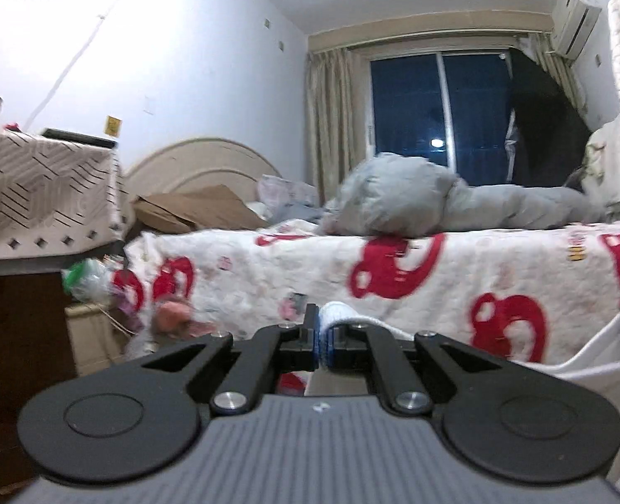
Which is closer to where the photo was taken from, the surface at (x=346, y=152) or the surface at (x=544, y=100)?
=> surface at (x=544, y=100)
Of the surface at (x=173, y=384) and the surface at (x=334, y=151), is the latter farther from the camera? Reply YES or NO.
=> YES
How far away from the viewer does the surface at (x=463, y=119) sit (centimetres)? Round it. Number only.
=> 222
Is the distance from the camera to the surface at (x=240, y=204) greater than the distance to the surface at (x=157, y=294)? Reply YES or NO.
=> YES
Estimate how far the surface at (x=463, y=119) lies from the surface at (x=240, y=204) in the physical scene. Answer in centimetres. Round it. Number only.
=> 198
